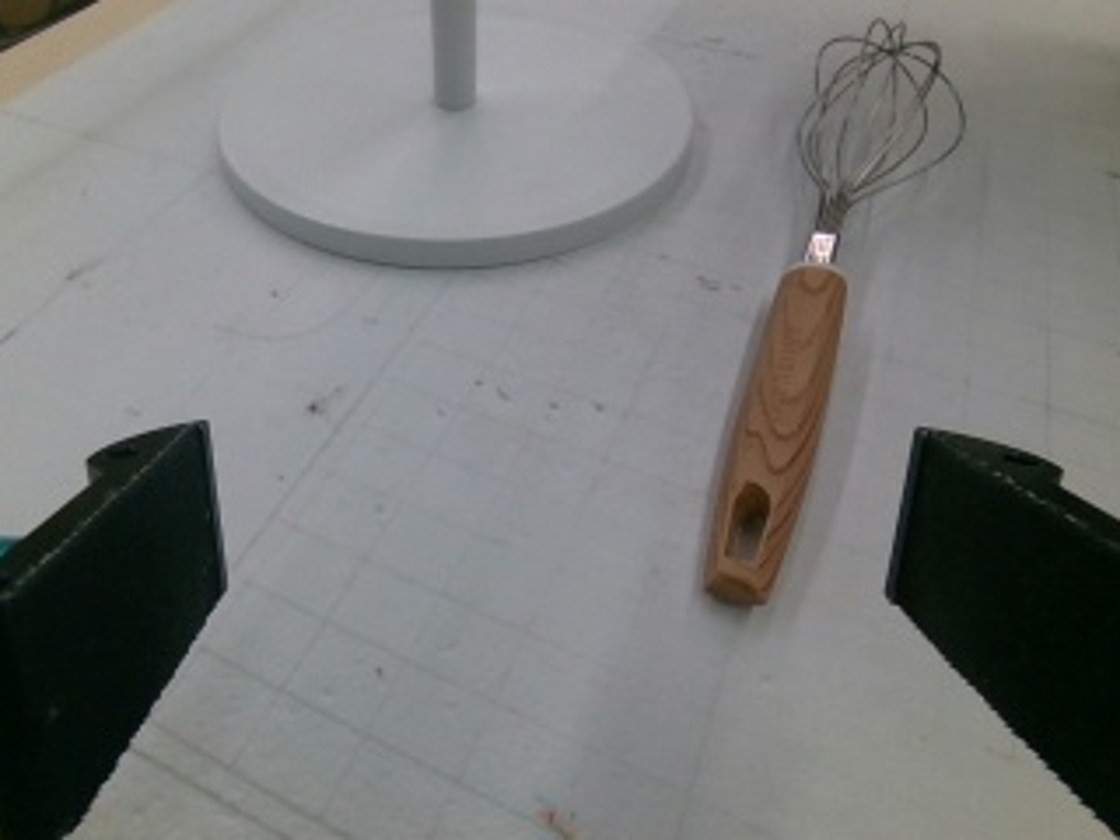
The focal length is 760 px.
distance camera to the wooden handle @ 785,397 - 22 centimeters.
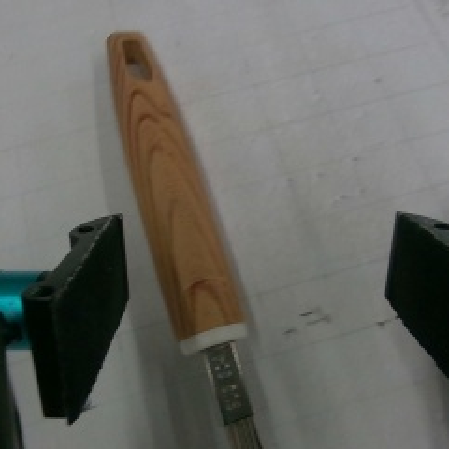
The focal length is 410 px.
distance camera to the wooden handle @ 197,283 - 11 centimeters.
